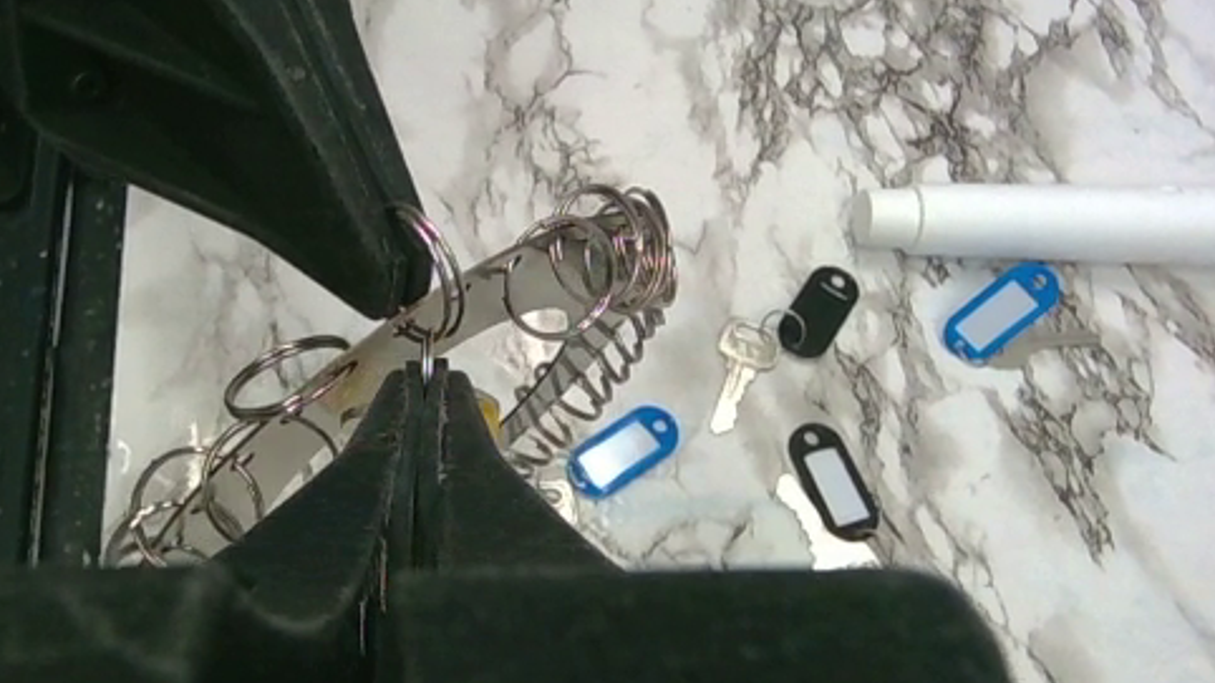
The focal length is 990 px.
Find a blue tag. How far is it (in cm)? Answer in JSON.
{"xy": [1027, 293], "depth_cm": 39.5}
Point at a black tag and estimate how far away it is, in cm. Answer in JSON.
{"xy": [825, 301], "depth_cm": 41.7}
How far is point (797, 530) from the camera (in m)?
0.38
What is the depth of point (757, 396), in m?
0.40
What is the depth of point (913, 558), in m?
0.37
